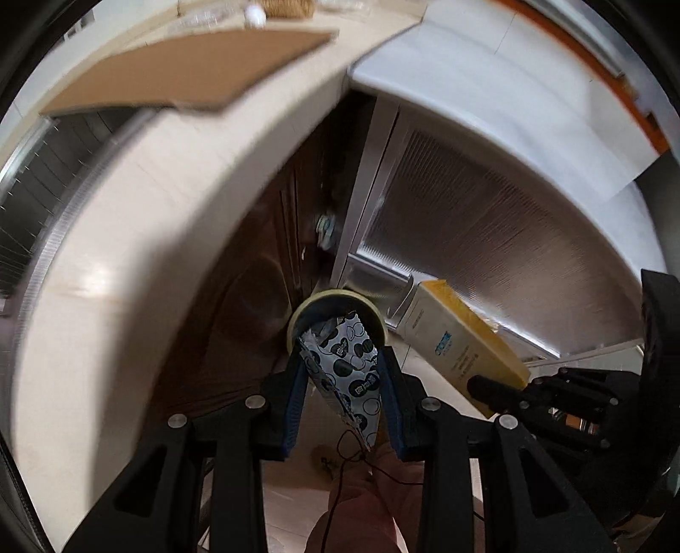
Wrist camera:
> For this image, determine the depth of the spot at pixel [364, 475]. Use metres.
0.600 metres
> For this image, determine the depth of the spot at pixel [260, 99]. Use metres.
0.115 metres
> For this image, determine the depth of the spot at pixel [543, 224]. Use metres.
0.214 metres
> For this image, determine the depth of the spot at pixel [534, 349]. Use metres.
0.457 metres
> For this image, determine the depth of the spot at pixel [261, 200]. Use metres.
0.182 metres
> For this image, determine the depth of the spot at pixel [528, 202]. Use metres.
0.203 metres
